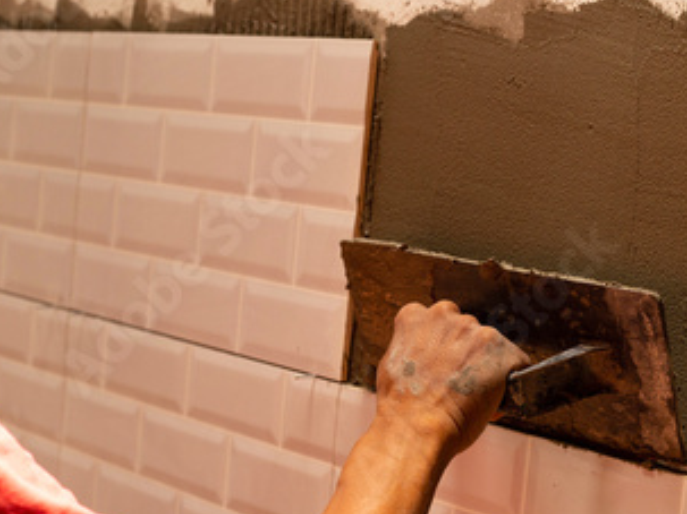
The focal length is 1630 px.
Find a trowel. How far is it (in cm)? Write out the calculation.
Position in the image: (552, 329)
Opposite edges: (343, 257), (674, 401)
Size in pixels = √((674 − 343)² + (401 − 257)²) = 361 px
Actual size ≈ 26.0 cm
Distance from the camera = focal length × actual size / size in pixels = 1630 × 26.0 / 361 = 117.4 cm
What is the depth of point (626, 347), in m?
1.153
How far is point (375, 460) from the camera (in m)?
1.066
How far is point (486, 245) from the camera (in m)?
1.261
